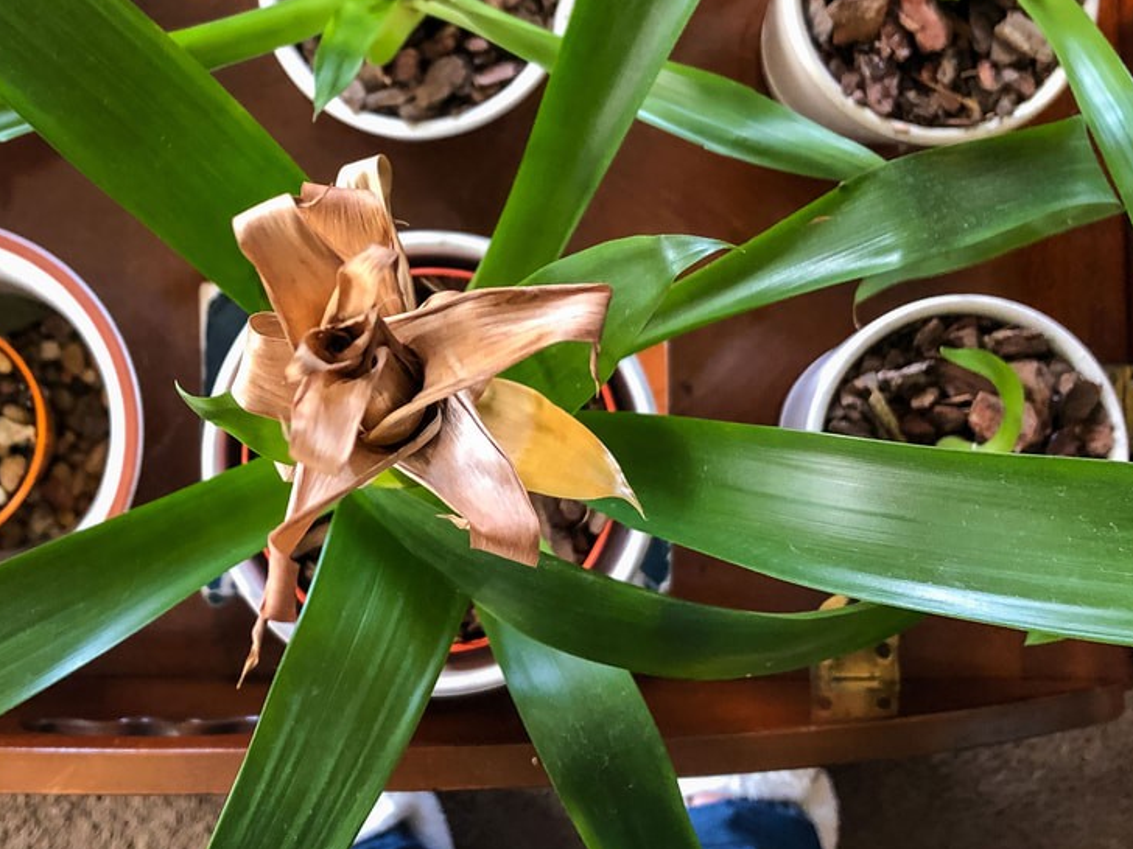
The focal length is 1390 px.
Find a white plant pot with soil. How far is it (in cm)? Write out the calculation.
Location: (601, 559)
Edges: (226, 356), (631, 577)
Span in pixels = sqrt((631 - 226)^2 + (577 - 356)^2) = 461 px
Physical span: about 17.4 cm
Depth = focal length * physical span / span in pixels = 1390 * 17.4 / 461 = 52.5 cm
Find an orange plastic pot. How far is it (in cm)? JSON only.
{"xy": [17, 369], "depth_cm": 59.5}
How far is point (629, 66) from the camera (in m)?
0.384
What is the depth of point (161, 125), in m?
0.380
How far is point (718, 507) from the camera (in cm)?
38.0
